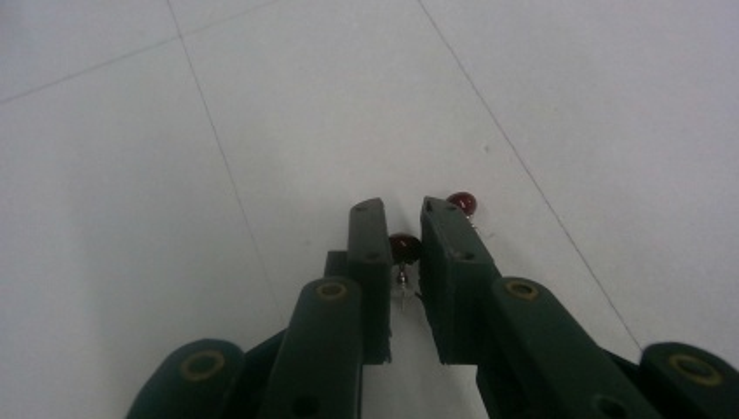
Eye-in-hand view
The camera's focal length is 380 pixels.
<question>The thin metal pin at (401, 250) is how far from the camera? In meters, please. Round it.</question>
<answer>The camera is 0.10 meters from the thin metal pin at (401, 250).</answer>
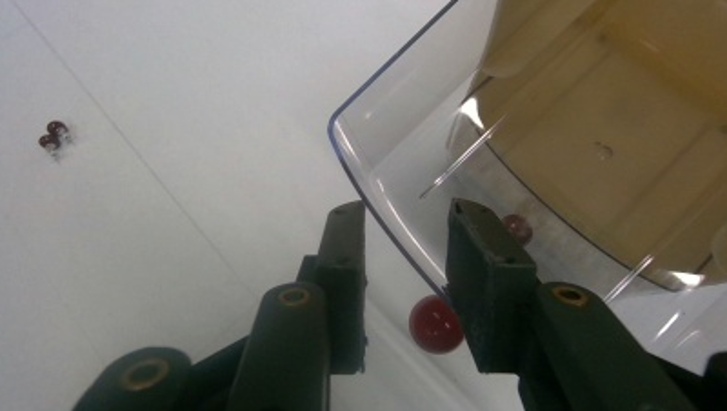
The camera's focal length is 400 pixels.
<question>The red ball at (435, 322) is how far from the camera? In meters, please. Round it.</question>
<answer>The camera is 0.09 meters from the red ball at (435, 322).</answer>
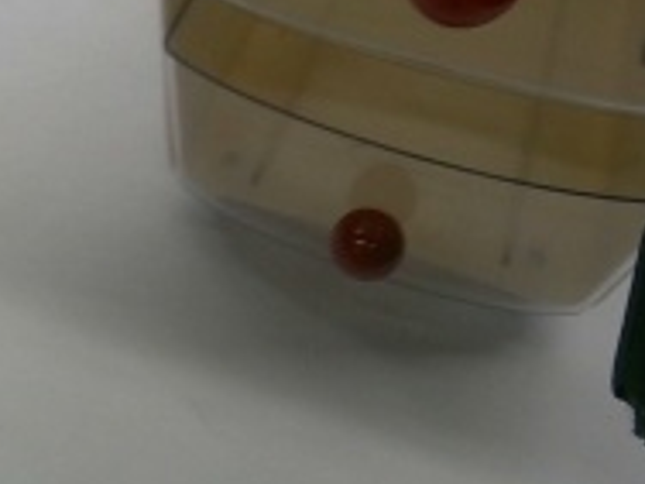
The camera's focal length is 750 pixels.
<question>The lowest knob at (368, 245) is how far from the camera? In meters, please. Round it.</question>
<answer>The camera is 0.18 meters from the lowest knob at (368, 245).</answer>
